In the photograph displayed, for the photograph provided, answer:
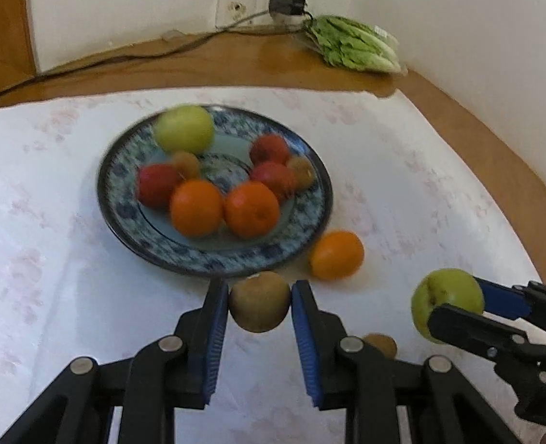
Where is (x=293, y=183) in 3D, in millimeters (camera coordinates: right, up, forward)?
(14, 27, 206)

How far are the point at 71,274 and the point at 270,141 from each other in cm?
17.2

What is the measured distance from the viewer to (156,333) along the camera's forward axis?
5.85 inches

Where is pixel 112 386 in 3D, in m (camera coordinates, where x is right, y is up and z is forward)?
(-0.043, -0.045, 0.063)

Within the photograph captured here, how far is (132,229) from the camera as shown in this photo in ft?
0.561

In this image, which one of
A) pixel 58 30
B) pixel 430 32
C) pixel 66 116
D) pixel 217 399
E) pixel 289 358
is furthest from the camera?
pixel 430 32

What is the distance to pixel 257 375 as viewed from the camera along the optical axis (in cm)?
14.8

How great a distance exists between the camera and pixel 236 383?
14.3 centimetres

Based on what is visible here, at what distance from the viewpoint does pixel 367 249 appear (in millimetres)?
221

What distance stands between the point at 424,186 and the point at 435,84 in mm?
481

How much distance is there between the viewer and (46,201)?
0.175 m

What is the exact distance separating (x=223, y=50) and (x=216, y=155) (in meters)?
0.282

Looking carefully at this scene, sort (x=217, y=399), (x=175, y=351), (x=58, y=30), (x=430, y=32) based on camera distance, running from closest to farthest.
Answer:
(x=175, y=351) < (x=217, y=399) < (x=58, y=30) < (x=430, y=32)

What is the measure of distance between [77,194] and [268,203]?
14.5cm

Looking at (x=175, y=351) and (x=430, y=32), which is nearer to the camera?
(x=175, y=351)

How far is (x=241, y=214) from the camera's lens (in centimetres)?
17.5

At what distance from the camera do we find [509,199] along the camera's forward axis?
0.351 metres

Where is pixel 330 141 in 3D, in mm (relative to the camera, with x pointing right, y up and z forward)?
(61, 84, 299)

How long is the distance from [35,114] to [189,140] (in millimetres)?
211

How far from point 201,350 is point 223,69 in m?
0.385

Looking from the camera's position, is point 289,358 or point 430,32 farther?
point 430,32

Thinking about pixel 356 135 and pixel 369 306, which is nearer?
pixel 369 306

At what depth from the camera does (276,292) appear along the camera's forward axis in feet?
0.373
